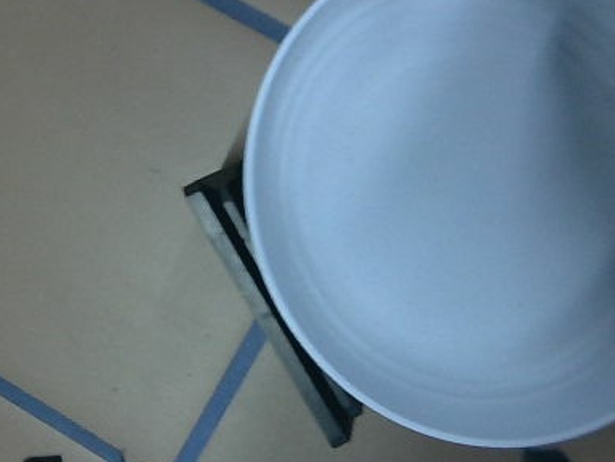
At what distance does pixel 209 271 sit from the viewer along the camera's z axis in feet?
1.21

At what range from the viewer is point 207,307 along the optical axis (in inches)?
14.63

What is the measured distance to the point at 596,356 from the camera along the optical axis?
31.7 centimetres

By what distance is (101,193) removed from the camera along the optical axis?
36.5 cm

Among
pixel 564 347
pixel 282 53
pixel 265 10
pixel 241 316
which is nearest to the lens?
pixel 282 53

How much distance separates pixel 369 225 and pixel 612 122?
0.11 metres

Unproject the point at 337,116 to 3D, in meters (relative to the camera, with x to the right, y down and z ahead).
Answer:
(0.012, -0.048, 0.312)

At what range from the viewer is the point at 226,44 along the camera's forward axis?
13.76 inches

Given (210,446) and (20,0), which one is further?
(210,446)

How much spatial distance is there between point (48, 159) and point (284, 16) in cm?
13.7

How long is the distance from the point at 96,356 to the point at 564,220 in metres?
0.23

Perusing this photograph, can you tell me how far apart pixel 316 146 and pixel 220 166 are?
0.219 ft

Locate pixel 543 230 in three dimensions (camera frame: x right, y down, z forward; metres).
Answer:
(0.101, -0.001, 0.331)

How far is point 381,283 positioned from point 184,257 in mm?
101

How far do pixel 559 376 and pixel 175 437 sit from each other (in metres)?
0.19

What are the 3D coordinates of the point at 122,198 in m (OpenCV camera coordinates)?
(-0.093, -0.016, 0.365)

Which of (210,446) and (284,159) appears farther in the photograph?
(210,446)

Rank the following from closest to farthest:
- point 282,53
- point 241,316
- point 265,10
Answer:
point 282,53 → point 265,10 → point 241,316

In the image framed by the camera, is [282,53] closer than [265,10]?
Yes

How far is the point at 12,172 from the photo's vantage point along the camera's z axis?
36.6cm

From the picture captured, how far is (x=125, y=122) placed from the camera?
0.36 metres

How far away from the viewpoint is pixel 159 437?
0.38 meters

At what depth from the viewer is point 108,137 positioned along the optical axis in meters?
0.36
